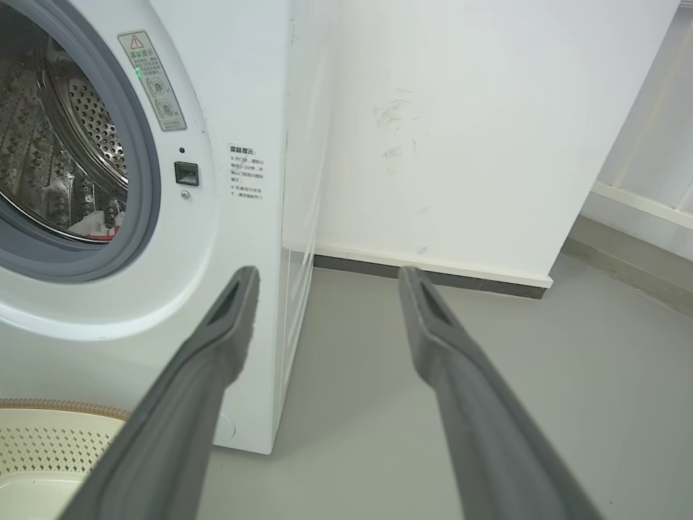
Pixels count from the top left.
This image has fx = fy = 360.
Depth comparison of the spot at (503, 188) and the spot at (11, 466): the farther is the spot at (503, 188).
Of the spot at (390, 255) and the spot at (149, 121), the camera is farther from the spot at (390, 255).
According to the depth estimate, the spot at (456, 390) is 0.076 m from the camera.
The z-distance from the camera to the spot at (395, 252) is 1.053 m.
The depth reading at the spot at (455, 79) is 0.810 m.
